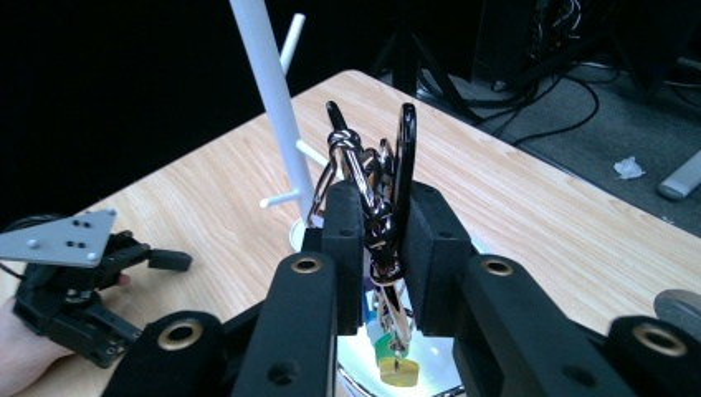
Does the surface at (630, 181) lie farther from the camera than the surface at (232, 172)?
yes
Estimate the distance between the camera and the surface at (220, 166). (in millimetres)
501
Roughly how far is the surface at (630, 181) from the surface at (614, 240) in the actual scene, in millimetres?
1098
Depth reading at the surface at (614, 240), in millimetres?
340
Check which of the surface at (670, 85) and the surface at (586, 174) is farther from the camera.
surface at (670, 85)
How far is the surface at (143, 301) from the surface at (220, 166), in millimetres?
203
